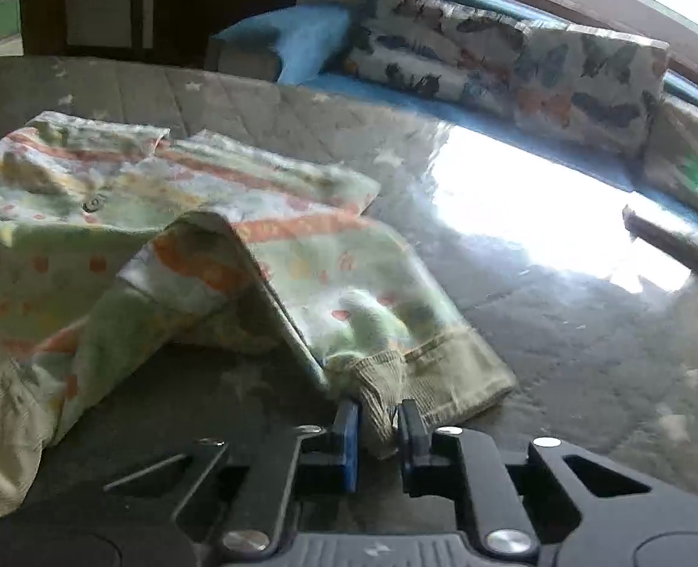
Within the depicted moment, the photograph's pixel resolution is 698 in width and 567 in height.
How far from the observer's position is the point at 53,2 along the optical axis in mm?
1830

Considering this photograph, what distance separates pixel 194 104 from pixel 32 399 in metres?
0.317

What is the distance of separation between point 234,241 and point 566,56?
1568 millimetres

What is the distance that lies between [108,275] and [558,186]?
36.1 centimetres

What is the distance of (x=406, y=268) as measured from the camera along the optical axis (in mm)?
206

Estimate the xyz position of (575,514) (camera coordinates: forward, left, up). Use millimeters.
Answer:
(59, -36, -37)

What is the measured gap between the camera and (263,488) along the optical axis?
70 mm

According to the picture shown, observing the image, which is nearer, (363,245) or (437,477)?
(437,477)

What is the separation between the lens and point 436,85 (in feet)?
4.386

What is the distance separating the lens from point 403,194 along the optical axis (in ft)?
1.012

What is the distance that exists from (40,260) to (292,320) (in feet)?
0.380

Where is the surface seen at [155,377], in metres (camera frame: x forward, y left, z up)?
(0.178, 0.084, -0.040)

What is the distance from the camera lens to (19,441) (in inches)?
5.35

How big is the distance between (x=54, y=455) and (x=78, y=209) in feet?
0.562

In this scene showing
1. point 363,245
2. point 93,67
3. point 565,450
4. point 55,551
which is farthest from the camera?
point 93,67

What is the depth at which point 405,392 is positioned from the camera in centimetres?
16.7

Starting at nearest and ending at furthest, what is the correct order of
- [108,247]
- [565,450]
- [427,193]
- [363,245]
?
[565,450] → [108,247] → [363,245] → [427,193]

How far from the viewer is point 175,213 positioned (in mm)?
254

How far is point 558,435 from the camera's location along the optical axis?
0.185 metres

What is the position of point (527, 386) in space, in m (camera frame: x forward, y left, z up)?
(0.204, -0.087, -0.051)

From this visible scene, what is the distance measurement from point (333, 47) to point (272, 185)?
1298mm

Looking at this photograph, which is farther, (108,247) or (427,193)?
(427,193)
